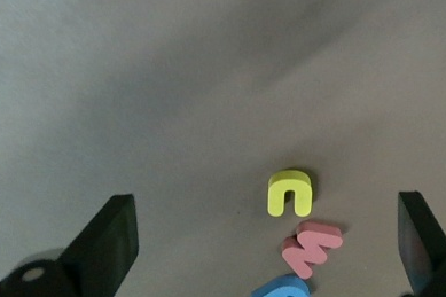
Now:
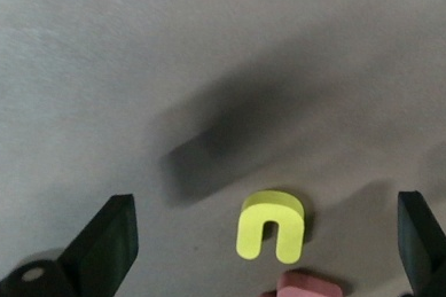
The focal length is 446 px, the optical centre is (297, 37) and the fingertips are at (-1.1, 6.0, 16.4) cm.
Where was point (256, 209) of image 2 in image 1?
[279, 184]
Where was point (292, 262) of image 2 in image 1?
[306, 215]
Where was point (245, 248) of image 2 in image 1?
[273, 209]
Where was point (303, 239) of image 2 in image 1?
[312, 199]
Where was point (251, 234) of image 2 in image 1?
[277, 200]
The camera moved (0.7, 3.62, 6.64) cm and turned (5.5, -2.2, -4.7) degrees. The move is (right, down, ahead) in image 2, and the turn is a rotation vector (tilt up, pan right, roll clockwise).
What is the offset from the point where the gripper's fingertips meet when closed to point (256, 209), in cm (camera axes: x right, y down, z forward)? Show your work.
In image 1: (279, 184)
Lens distortion: small
With the camera's turn undone = (279, 184) rotated by (-5.5, 2.2, 4.7) degrees = (282, 232)
Disparity in x = 282 − 256 = 26 px
Pixels from centre = 282 − 297 = -15 px
Depth = (focal length × move right − pixels from centre × move ahead) ÷ disparity = (446 × 0.7 − (-15) × 6.64) ÷ 26 = (312.2 − (-99.6)) ÷ 26 = 411.8 ÷ 26 = 15.8 cm
Right of the camera = (x − centre x) × depth ÷ focal length = (256 − 297) × 15.8 ÷ 446 = -1.5 cm
Down from the camera = (y − centre y) × depth ÷ focal length = (209 − 37) × 15.8 ÷ 446 = 6.1 cm
Offset = (right, down, depth) − fingertips = (-1.5, 6.1, 15.8) − (-1.1, 6.0, 16.4) = (-0.4, 0.1, -0.6) cm
Between the fingers? yes
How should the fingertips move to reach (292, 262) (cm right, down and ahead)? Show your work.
In image 1: (306, 215)
Lens distortion: small
With the camera's turn undone = (306, 215) rotated by (-5.5, 2.2, 4.7) degrees = (307, 268)
Disparity in x = 307 − 292 = 15 px
Pixels from centre = 307 − 297 = 10 px
Depth = (focal length × move right − pixels from centre × move ahead) ÷ disparity = (446 × 0.7 − 10 × 6.64) ÷ 15 = (312.2 − 66.4) ÷ 15 = 245.8 ÷ 15 = 16.4 cm
Right of the camera = (x − centre x) × depth ÷ focal length = (292 − 297) × 16.4 ÷ 446 = -0.2 cm
Down from the camera = (y − centre y) × depth ÷ focal length = (262 − 37) × 16.4 ÷ 446 = 8.3 cm
Offset = (right, down, depth) − fingertips = (-0.2, 8.3, 16.4) − (-1.1, 6.0, 16.4) = (0.9, 2.3, 0.0) cm
Between the fingers? no
